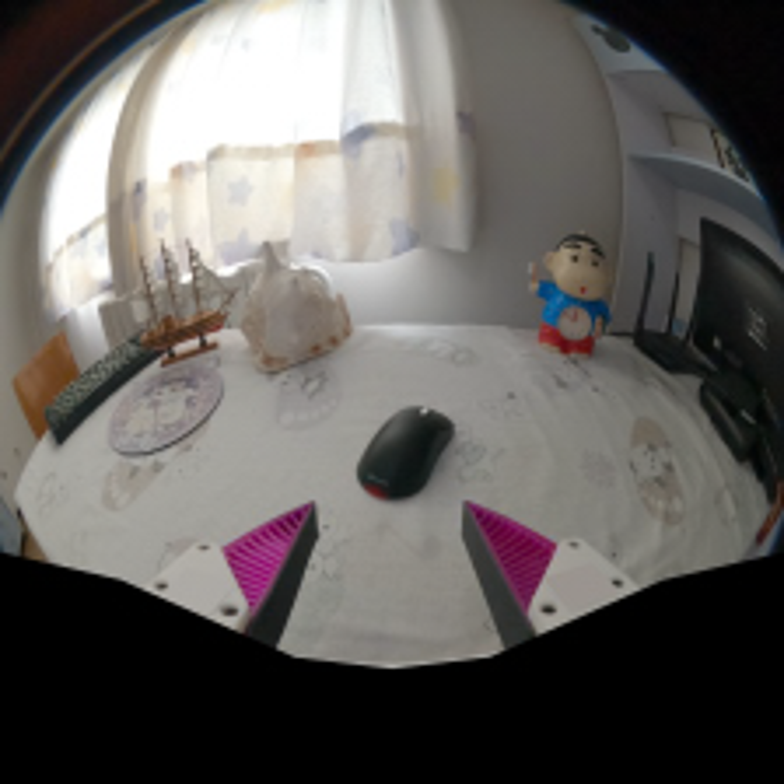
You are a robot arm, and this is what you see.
For my depth test, please say which of the cartoon boy figurine at (x=575, y=313) and the dark computer mouse at (x=400, y=460) is the farther object. Reply in plain English. Checking the cartoon boy figurine at (x=575, y=313) against the dark computer mouse at (x=400, y=460), the farther from the camera turns out to be the cartoon boy figurine.
How much is the width of the dark computer mouse at (x=400, y=460)? A rough figure will do. Reply in plain English. To grasp the dark computer mouse at (x=400, y=460), the gripper must open about 6 cm.
what's the real distance the dark computer mouse at (x=400, y=460) to the cartoon boy figurine at (x=575, y=313)
A rough figure will do. Reply in plain English. The Euclidean distance from the dark computer mouse at (x=400, y=460) to the cartoon boy figurine at (x=575, y=313) measures 41 cm.
